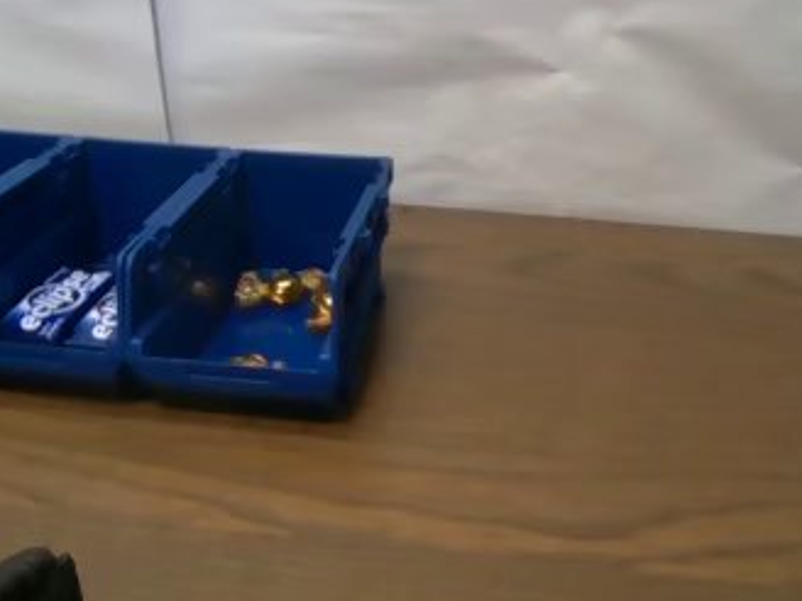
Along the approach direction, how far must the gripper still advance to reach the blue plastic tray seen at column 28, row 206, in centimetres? 33.1 centimetres
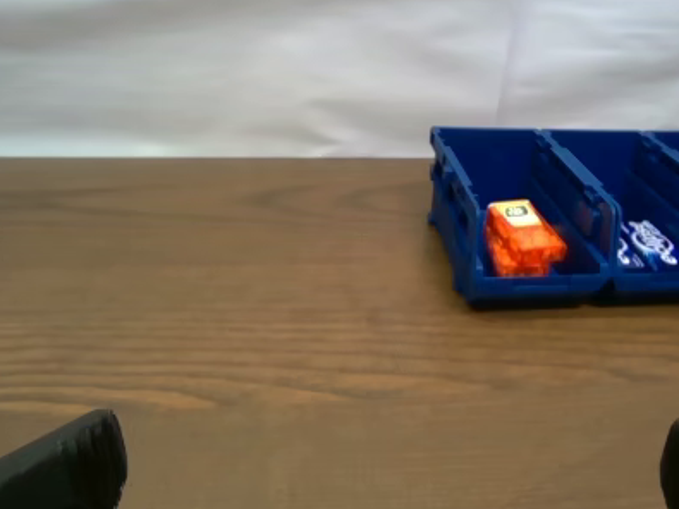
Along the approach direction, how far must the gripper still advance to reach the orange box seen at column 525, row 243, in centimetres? 29.1 centimetres
